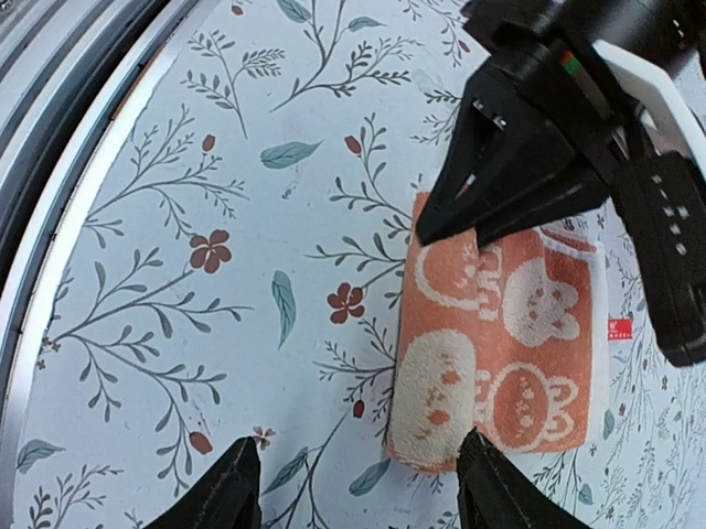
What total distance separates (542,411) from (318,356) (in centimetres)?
12.7

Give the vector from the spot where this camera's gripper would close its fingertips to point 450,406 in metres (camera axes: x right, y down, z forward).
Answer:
(0.032, -0.002, 0.029)

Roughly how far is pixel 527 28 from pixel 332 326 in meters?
0.136

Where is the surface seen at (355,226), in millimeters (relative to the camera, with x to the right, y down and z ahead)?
(1, -16, 174)

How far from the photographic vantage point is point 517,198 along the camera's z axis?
130 mm

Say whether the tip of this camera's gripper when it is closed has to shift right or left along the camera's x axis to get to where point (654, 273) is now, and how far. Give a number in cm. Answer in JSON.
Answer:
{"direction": "right", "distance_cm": 6.4}

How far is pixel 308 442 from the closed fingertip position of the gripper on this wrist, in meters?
0.064

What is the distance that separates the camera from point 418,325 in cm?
14.0

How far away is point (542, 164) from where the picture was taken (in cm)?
11.5

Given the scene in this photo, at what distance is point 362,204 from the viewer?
0.177 meters

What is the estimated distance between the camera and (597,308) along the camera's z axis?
8.31 inches

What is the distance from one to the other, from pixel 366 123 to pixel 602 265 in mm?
187

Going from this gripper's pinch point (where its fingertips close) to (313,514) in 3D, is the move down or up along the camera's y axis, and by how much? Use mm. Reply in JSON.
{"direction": "down", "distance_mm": 61}

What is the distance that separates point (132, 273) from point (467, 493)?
142 mm

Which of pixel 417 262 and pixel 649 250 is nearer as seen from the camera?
pixel 649 250

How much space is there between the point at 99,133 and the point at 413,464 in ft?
0.645

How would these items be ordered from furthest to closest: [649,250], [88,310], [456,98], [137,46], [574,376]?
[456,98] → [574,376] → [137,46] → [88,310] → [649,250]

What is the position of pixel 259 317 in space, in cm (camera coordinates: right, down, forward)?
(-3.9, 2.3, 15.1)

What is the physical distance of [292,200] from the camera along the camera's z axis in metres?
0.165

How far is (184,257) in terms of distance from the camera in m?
0.143

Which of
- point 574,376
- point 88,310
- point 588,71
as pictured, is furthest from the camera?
point 574,376

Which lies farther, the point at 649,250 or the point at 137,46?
the point at 137,46

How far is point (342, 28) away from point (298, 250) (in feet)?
0.454

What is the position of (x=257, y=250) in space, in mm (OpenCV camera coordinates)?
(-41, -5, 155)

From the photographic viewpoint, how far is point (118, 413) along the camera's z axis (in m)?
0.121

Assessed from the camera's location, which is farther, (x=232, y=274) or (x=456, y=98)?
(x=456, y=98)

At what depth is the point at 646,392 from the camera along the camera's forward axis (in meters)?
0.257
